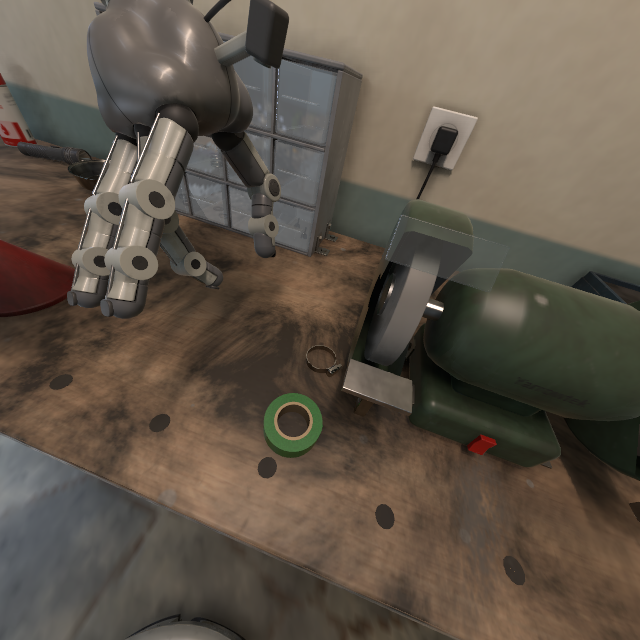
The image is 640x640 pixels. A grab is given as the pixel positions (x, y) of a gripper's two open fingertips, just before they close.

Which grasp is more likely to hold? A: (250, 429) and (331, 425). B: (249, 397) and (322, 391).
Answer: A

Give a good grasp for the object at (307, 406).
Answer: [[255, 417], [329, 435]]

